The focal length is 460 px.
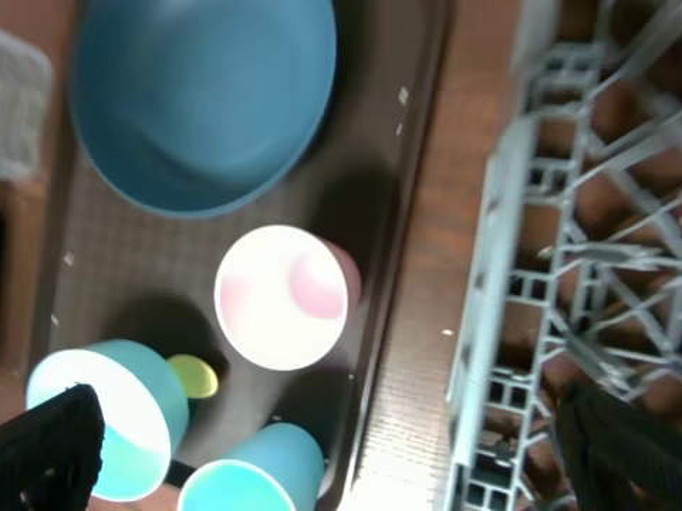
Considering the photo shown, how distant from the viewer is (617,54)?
0.265m

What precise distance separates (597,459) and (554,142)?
234mm

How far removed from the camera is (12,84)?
0.350 meters

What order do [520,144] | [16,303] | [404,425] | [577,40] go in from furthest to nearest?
[16,303] > [404,425] > [577,40] > [520,144]

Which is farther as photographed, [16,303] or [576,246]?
[16,303]

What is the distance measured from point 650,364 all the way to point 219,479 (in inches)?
10.32

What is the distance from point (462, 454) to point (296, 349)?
100 millimetres

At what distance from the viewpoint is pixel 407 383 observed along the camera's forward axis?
316 mm

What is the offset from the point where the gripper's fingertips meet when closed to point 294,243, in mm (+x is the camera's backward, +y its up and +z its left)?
(-175, 41, 23)

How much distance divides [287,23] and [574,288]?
255 mm

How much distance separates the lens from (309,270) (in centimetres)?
31.5

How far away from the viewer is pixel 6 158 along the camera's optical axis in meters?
0.359

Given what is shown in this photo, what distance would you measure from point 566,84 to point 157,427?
1.204 feet

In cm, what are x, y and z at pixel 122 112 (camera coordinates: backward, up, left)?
(-34.6, 11.0, 16.8)

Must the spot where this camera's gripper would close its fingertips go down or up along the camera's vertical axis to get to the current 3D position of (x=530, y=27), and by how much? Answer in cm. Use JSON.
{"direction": "up", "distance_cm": 13.7}

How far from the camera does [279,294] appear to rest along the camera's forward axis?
0.305 meters

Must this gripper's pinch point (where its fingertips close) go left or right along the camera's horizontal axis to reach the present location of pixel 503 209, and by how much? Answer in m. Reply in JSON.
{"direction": "right", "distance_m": 0.075}

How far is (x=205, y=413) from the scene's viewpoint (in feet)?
1.164

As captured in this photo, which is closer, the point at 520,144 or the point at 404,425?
the point at 520,144

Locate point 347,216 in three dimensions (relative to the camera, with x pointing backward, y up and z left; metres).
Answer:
(-0.321, 0.027, -0.004)

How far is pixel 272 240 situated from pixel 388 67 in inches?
5.76

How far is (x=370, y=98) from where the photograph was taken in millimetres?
315

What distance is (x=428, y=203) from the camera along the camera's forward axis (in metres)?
0.309

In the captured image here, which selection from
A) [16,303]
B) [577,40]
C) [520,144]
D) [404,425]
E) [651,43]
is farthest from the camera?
[16,303]

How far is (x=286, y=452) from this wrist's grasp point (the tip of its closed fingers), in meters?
0.220

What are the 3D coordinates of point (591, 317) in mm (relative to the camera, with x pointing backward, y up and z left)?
(-272, -36, -145)
